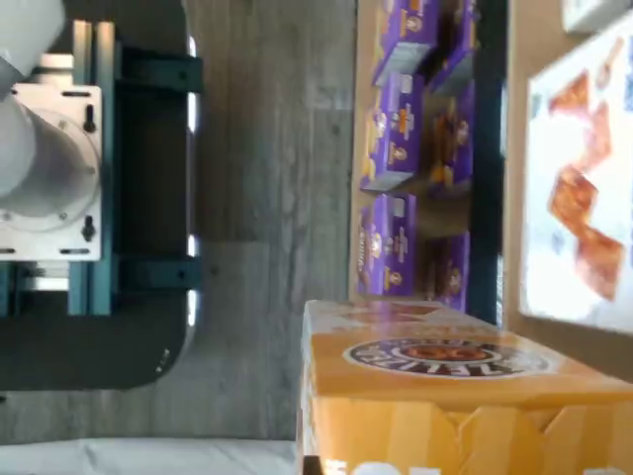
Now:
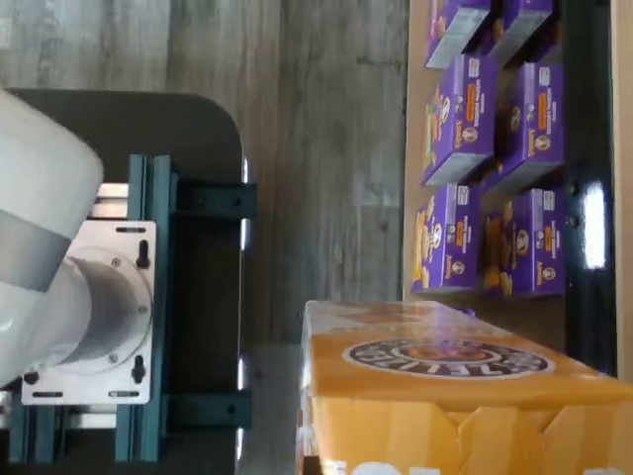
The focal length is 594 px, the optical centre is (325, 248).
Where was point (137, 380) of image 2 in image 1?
[88, 239]
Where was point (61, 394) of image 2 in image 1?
[13, 250]
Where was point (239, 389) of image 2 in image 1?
[189, 255]
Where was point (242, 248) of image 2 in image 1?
[190, 126]
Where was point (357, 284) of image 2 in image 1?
[309, 184]
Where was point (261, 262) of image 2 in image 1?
[215, 162]
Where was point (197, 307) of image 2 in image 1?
[146, 179]
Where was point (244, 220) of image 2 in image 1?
[190, 94]
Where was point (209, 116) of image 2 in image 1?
out of view
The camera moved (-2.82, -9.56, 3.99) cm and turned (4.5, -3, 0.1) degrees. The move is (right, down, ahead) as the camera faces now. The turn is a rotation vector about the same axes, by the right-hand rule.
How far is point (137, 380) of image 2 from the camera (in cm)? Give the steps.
In image 1: (88, 239)
Lens distortion: small
With the camera's turn undone = (88, 239) rotated by (-4.5, 3, -0.1) degrees = (123, 286)
Shift in y = 286 - 380 = -94 px
Pixels from centre = 286 - 248 = 38 px
Depth = (focal length * move down - pixels from centre * move ahead) / shift = (594 * (-9.56) - 38 * 3.99) / (-94) = (-5678.64 - 151.62) / (-94) = -5830.26 / (-94) = 62.0 cm
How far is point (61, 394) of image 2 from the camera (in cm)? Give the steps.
In image 1: (13, 250)
Lens distortion: small
With the camera's turn undone = (13, 250) rotated by (-4.5, 3, -0.1) degrees = (51, 297)
Shift in y = 297 - 394 = -97 px
Pixels from centre = 297 - 248 = 49 px
Depth = (focal length * move down - pixels from centre * move ahead) / shift = (594 * (-9.56) - 49 * 3.99) / (-97) = (-5678.64 - 195.51) / (-97) = -5874.15 / (-97) = 60.6 cm
